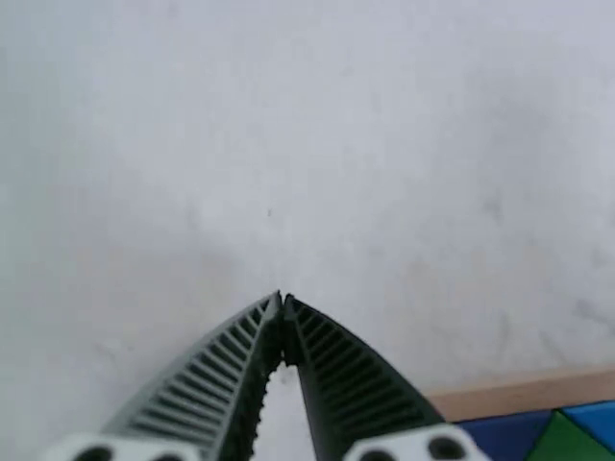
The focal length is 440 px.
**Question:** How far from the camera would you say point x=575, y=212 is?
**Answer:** 15.3 centimetres

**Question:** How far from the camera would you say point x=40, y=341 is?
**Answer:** 14.0 centimetres

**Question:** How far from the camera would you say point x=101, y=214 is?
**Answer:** 14.4 centimetres

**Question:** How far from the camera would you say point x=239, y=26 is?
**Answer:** 15.1 centimetres

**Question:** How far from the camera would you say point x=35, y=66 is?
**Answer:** 14.7 centimetres

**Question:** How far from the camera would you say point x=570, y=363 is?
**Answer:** 15.0 centimetres

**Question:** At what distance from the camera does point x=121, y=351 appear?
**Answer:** 14.1 centimetres

